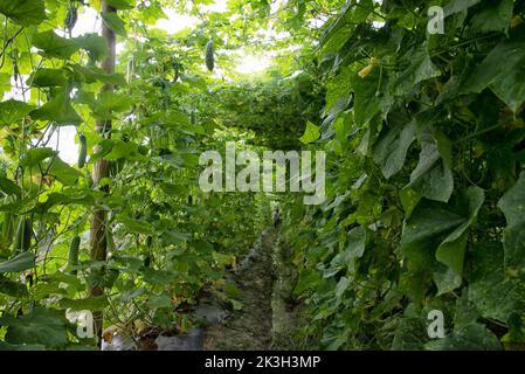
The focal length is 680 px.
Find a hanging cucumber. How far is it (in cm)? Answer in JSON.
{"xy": [74, 253], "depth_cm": 278.8}
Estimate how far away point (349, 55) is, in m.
2.131
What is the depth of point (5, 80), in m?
2.586
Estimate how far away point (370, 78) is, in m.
1.997
